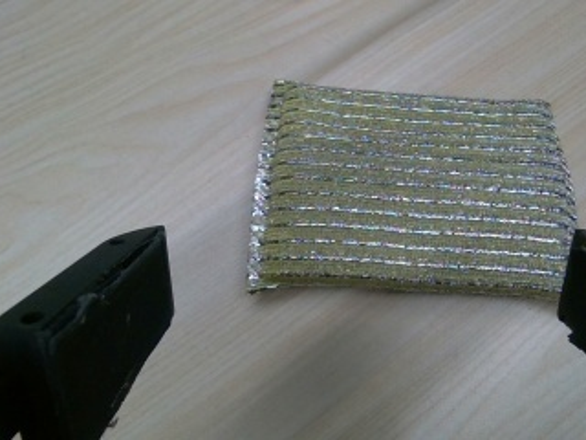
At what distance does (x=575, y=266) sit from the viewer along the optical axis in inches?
2.98

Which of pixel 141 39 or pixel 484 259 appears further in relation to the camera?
pixel 141 39

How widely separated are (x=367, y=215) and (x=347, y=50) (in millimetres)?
93

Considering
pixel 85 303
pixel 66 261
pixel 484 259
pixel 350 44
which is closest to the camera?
pixel 85 303

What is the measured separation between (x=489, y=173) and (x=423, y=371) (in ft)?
0.266

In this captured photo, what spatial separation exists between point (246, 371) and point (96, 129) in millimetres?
126

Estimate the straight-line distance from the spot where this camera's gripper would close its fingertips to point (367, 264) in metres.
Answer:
0.036

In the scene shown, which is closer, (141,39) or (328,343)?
(328,343)

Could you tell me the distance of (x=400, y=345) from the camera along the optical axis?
148 millimetres

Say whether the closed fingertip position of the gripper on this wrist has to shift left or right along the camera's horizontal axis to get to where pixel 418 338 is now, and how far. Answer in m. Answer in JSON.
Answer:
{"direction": "right", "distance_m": 0.028}

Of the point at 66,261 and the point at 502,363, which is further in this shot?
the point at 66,261

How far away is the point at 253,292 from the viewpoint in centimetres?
15.2

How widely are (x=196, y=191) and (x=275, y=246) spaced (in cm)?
4.7

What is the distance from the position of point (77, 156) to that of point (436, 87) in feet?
0.547

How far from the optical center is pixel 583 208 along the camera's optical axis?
0.161 meters

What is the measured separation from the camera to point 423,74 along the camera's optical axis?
18.8cm

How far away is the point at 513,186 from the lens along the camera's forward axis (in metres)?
0.149

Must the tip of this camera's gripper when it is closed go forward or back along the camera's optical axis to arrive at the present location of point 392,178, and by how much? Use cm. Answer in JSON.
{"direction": "forward", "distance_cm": 4.1}

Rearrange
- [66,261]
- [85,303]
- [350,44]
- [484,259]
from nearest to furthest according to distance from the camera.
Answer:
[85,303], [484,259], [66,261], [350,44]

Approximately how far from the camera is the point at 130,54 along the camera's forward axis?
0.200 m

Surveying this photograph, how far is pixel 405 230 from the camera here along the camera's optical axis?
14.7 centimetres

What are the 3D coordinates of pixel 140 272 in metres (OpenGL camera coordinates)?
(-0.029, -0.010, -0.078)

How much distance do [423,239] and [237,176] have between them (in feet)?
0.273

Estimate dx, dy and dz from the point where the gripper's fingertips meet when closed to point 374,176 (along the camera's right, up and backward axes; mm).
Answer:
(12, 24, -42)

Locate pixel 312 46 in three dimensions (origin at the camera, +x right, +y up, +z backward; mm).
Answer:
(10, 86, -196)

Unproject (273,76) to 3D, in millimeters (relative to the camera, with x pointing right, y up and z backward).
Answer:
(-9, 69, -192)

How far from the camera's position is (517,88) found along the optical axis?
0.182 metres
